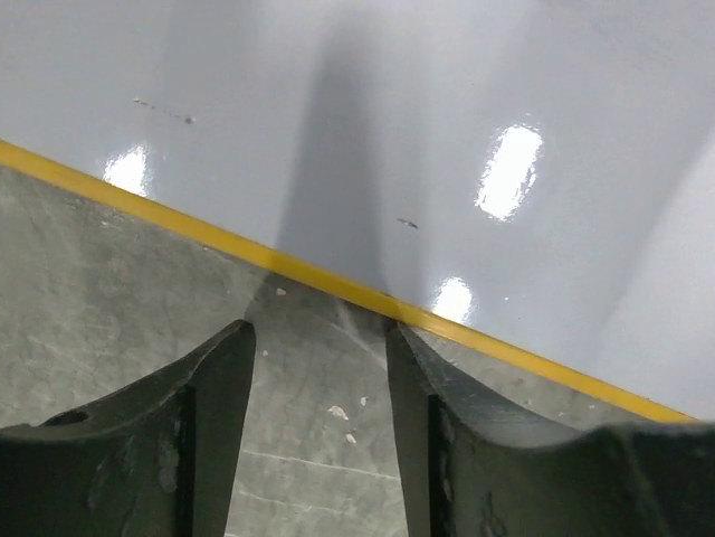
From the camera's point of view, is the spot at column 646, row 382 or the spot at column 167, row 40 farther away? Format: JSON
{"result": "spot at column 646, row 382"}
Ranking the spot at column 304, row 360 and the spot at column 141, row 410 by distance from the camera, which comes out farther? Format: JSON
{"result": "spot at column 304, row 360"}
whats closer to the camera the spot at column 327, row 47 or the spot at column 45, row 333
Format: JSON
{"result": "spot at column 327, row 47"}
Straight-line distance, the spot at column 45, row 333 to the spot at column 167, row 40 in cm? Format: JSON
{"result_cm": 9.9}
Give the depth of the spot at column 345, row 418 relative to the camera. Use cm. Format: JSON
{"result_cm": 16.7}
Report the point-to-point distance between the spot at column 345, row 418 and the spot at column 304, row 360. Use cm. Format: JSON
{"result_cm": 2.8}
